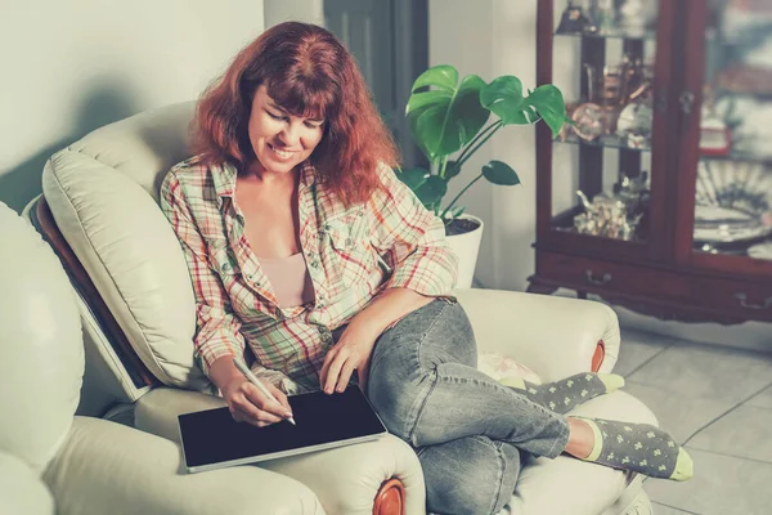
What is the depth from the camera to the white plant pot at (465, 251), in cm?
280.8
